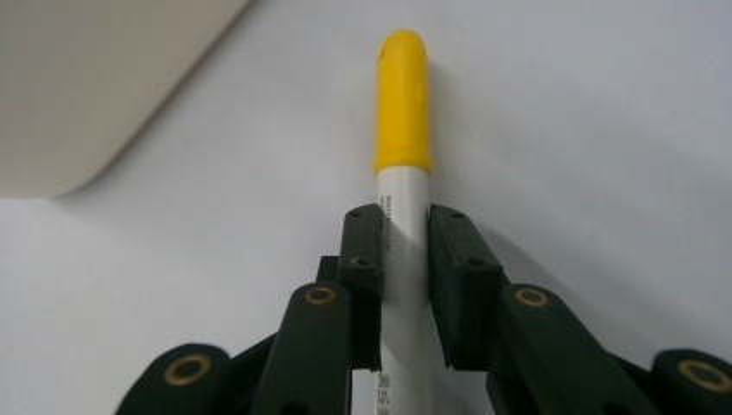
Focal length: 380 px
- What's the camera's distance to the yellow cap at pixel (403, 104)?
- 10 cm.
